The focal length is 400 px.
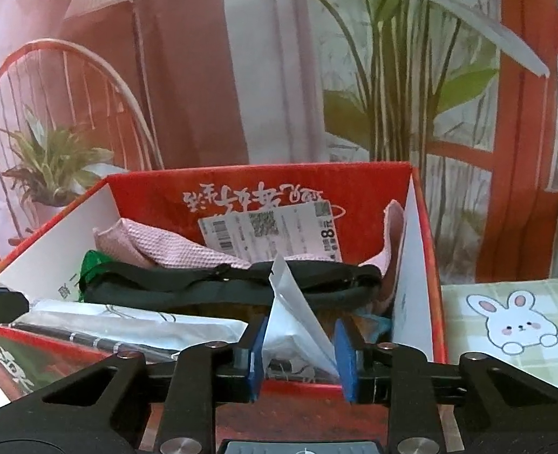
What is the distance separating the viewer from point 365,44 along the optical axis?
0.385m

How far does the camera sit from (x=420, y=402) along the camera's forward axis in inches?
2.68

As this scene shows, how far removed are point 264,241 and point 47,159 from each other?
1.317 feet

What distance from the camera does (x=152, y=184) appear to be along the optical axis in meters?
0.395

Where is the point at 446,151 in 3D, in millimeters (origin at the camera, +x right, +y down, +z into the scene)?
(184, -85, 417)

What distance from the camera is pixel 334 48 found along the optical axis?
396 millimetres

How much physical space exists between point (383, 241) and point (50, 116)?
490 mm

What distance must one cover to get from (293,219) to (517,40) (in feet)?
0.955

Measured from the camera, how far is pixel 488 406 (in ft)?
0.207

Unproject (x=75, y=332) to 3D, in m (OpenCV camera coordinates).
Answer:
(-0.099, 0.050, 0.173)

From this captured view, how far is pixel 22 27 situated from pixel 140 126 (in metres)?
0.278

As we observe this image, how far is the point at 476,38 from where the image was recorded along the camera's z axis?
342 mm

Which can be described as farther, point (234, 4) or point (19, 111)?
point (19, 111)

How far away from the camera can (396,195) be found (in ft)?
1.106

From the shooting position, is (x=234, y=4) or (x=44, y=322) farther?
(x=234, y=4)

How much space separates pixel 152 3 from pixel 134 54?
0.219ft

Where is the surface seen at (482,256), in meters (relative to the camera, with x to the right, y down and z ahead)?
(0.248, 0.036, 0.452)

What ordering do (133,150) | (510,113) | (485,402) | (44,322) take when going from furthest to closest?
1. (133,150)
2. (510,113)
3. (44,322)
4. (485,402)

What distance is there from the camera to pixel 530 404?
6.5 cm

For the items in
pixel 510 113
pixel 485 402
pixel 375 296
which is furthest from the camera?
pixel 510 113

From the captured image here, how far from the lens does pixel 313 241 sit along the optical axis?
1.241ft

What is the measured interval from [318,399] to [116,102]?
0.460 meters
